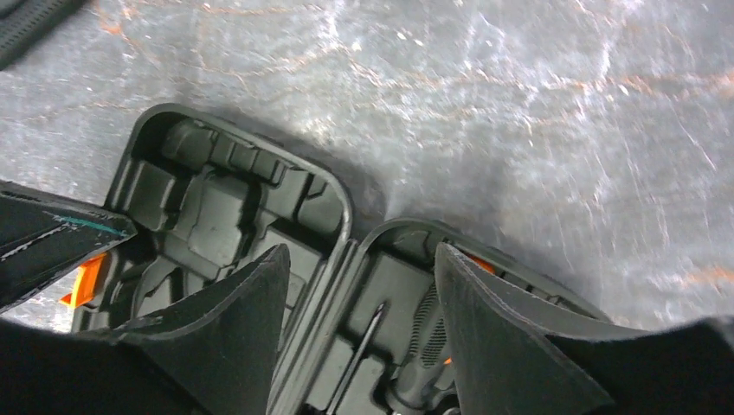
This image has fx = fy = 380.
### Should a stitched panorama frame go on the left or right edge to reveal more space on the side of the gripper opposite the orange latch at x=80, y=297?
Right

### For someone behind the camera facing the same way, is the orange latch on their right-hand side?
No

